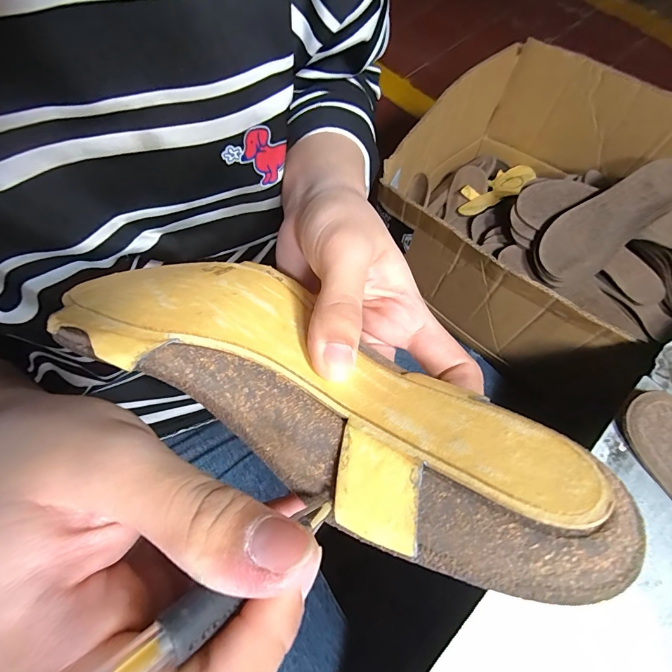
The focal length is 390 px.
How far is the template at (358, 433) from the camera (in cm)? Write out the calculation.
Edges: (94, 278), (629, 584)
Physical span: about 21.9 cm
Span in the image = sqrt((629 - 94)^2 + (584 - 278)^2) = 616 px
Depth = focal length * physical span / span in the image = 390 * 21.9 / 616 = 13.9 cm
